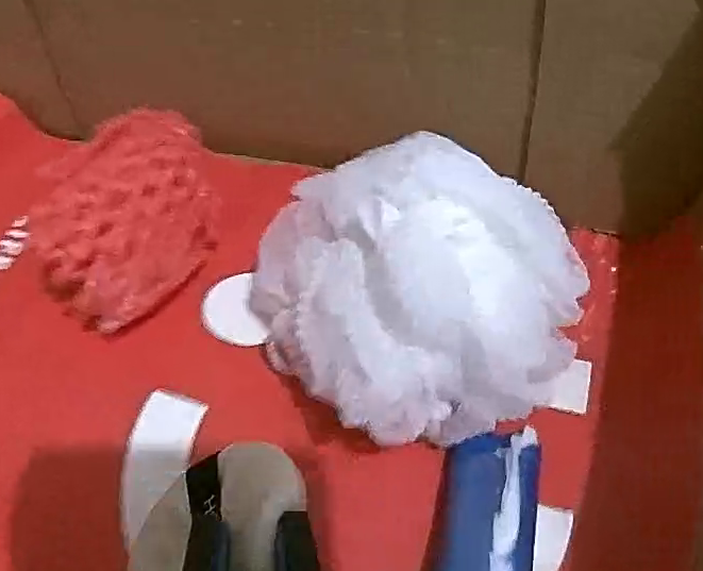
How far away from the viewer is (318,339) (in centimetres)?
17.3

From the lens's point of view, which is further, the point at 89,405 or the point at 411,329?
the point at 89,405

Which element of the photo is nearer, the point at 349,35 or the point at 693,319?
the point at 693,319

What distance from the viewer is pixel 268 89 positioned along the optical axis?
9.79 inches

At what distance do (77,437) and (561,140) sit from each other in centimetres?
19.3

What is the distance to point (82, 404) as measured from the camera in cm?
20.1

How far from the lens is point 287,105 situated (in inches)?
9.94

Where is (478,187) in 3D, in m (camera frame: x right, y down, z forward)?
(0.032, -0.025, 0.165)

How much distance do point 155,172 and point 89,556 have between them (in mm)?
123

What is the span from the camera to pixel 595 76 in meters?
0.199

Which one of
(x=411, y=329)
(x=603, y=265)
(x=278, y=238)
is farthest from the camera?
(x=603, y=265)

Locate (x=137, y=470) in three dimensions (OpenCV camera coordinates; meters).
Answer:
(-0.064, 0.055, 0.185)

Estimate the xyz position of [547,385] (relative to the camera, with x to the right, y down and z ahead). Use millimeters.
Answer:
(56, 27, 179)

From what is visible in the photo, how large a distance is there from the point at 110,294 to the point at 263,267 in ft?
0.164

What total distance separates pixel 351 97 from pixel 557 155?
78 mm

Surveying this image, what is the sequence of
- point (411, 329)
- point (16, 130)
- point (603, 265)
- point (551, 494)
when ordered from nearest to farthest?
point (411, 329)
point (551, 494)
point (603, 265)
point (16, 130)

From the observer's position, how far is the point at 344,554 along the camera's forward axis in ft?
0.557

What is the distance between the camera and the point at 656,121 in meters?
0.202

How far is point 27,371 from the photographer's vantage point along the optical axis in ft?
0.689

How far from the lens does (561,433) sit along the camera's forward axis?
19.4cm

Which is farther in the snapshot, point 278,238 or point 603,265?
point 603,265

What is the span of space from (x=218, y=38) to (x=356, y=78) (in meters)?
0.055

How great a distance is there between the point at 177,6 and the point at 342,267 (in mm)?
133
